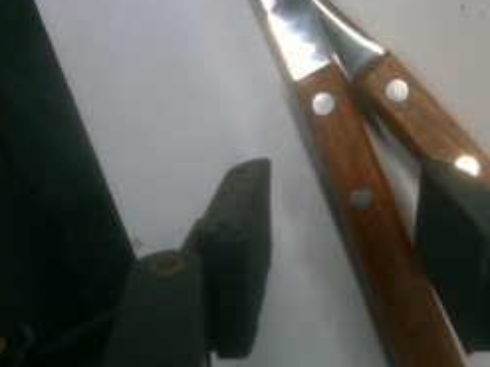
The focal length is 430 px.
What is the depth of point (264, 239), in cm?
8.8
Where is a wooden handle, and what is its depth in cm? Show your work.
Pixel: (413, 332)
Edges: (351, 252), (406, 230)
Span in the image = √((406 - 351)² + (252 - 230)²) = 59 px
Real span ≈ 1.5 cm
Depth = focal length · real span / span in the image = 430 · 1.5 / 59 = 10.9 cm
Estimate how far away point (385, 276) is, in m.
0.11
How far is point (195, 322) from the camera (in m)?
0.06
